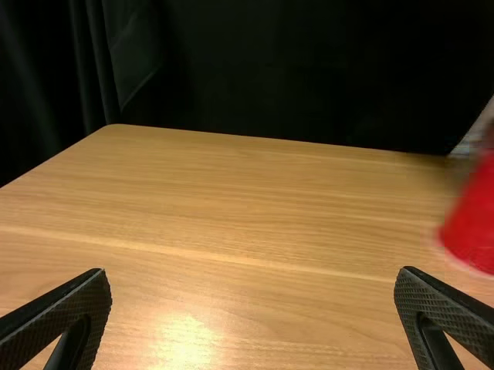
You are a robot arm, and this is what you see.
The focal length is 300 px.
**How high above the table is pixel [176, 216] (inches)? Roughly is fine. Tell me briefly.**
Its height is 0 inches.

